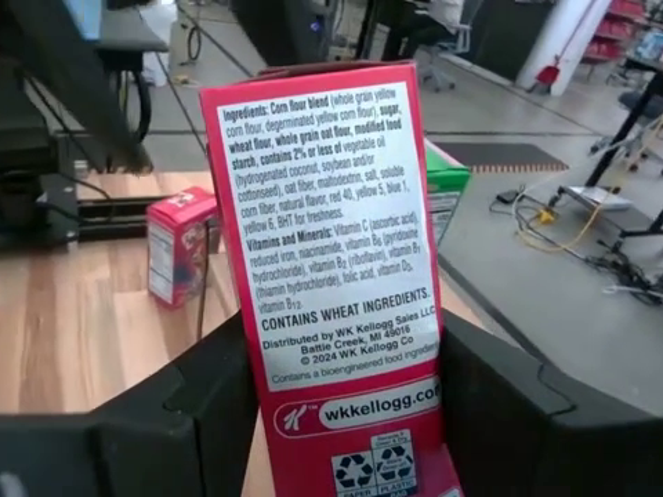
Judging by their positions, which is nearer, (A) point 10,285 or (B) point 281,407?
(B) point 281,407

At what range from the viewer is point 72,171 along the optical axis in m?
0.642

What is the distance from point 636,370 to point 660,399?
0.130 m

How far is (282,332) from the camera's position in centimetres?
8.8

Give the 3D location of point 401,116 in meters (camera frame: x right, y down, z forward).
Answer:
(0.013, -0.025, 0.088)

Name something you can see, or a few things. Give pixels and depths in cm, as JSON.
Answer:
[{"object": "box", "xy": [370, 442], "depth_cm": 9.4}]

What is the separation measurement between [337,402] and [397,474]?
2.2 centimetres

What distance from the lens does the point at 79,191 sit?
61.8 centimetres

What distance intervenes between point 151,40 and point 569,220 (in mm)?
2687

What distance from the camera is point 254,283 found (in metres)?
0.086

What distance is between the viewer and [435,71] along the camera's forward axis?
476.6 cm

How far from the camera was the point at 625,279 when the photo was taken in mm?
2389

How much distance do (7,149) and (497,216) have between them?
2575 millimetres

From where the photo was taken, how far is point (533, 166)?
345.5cm

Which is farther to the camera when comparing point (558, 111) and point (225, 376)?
point (558, 111)

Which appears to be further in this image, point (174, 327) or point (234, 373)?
point (174, 327)

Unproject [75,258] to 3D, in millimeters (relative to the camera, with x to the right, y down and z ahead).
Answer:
(-316, 13, 528)

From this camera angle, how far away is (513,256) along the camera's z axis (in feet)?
7.698
